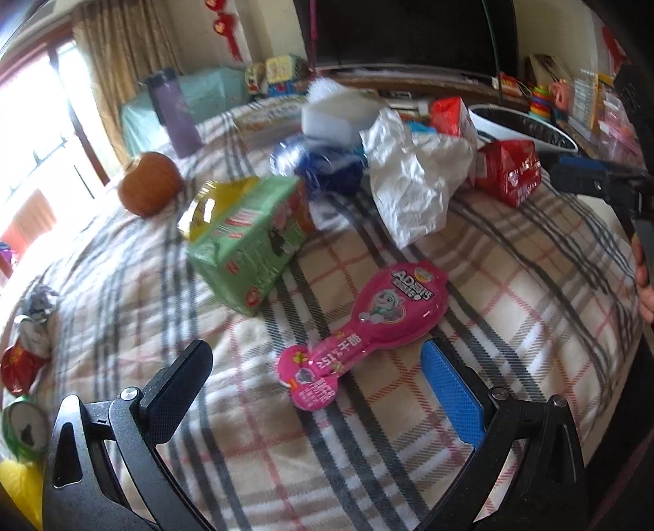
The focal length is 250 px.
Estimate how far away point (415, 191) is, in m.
0.12
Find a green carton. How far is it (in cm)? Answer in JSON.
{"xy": [246, 248], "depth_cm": 13.3}
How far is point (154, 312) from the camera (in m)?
0.16
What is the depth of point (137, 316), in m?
0.16
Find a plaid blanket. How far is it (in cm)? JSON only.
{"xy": [364, 463], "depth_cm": 8.6}
